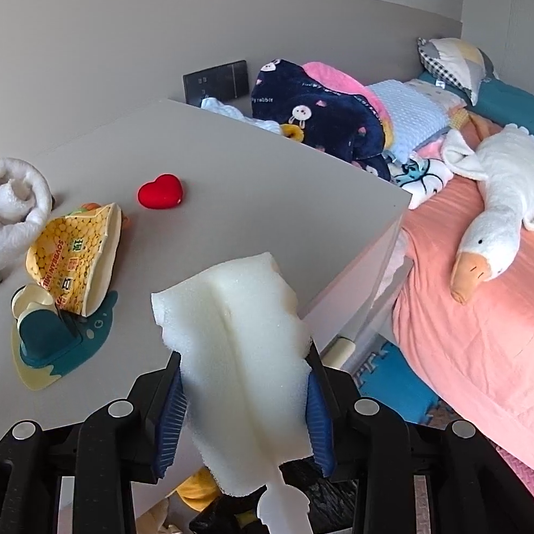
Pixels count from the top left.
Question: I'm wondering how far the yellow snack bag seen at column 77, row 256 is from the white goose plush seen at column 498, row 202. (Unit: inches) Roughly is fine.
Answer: 35

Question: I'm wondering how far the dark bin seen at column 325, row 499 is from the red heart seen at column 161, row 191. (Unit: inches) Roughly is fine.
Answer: 32

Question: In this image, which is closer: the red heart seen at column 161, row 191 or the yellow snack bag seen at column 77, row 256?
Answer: yellow snack bag

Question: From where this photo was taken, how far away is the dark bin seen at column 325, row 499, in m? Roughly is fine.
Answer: 0.67

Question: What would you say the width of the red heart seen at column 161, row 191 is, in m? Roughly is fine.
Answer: 0.05

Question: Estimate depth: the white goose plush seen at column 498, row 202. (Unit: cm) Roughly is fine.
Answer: 65

